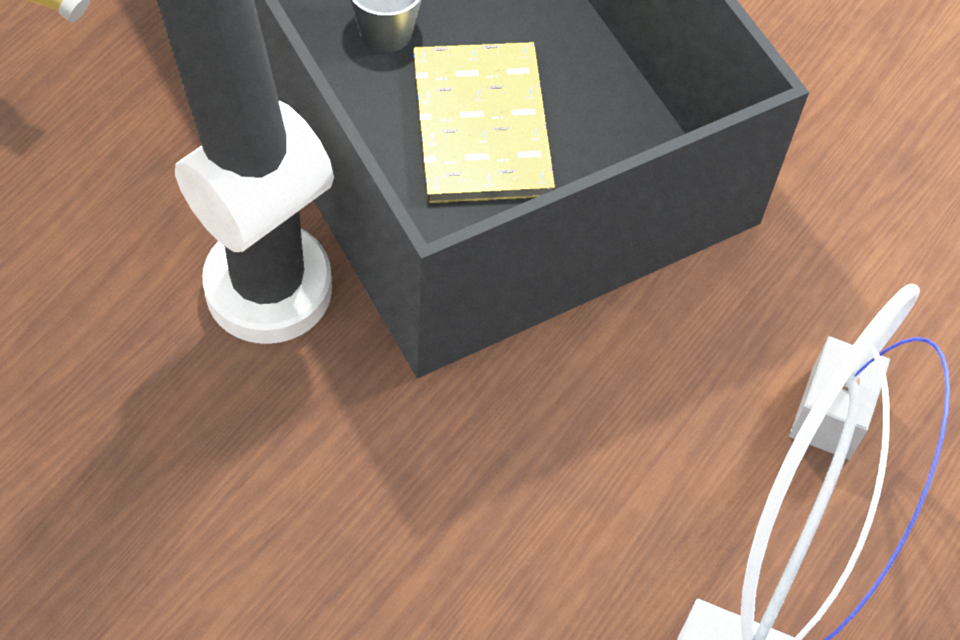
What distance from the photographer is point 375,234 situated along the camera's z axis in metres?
1.453

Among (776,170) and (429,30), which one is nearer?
(776,170)

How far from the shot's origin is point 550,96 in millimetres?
1709

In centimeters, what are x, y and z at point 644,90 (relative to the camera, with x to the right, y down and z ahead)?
(17.8, -24.9, 171.9)

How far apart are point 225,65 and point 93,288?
1.316 ft

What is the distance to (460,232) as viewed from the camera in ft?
4.456

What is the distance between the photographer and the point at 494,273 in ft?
4.704

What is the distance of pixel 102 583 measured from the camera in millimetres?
1416

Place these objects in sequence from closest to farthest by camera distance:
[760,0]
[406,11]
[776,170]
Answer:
[776,170]
[406,11]
[760,0]

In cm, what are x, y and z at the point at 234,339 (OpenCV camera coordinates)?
(-23.9, 1.9, 154.5)

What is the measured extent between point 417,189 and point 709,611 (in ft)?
1.822

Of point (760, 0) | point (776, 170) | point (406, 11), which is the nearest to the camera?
point (776, 170)

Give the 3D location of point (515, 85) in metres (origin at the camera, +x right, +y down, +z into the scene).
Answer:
(0.038, -0.250, 1.692)

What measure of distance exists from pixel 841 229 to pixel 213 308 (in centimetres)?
64.8

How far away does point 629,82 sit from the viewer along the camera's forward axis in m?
1.723

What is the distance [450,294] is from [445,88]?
34.3cm

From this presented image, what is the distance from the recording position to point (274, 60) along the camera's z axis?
1537 millimetres

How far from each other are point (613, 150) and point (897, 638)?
578mm

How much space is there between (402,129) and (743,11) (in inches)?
15.23

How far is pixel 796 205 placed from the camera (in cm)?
165.8

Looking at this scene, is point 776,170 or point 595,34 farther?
point 595,34

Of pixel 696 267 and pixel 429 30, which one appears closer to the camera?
pixel 696 267

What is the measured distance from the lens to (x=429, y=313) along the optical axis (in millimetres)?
1434
